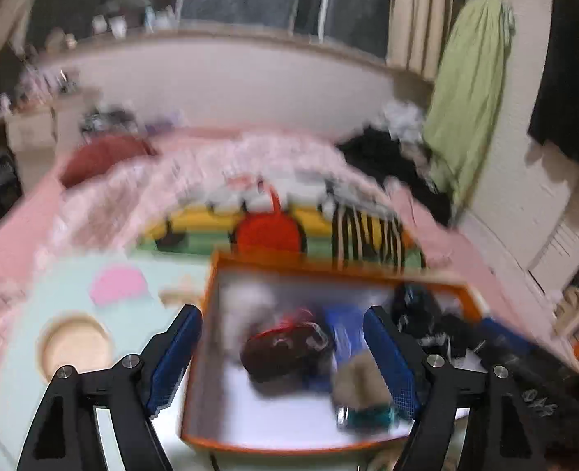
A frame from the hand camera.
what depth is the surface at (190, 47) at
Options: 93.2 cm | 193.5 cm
93.2 cm
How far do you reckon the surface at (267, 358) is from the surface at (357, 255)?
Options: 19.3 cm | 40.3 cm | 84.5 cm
19.3 cm
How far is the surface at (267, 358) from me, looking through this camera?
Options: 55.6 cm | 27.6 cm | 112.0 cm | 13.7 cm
13.7 cm
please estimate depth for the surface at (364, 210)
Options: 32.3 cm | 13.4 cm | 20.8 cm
32.3 cm
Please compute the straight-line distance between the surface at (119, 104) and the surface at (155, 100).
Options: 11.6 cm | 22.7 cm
22.7 cm
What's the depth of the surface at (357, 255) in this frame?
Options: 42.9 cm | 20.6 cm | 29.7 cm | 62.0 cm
29.7 cm
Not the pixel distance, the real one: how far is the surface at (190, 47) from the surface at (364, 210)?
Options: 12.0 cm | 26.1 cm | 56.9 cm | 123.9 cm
123.9 cm
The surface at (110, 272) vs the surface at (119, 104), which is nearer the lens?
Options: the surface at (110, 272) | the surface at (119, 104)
the surface at (110, 272)
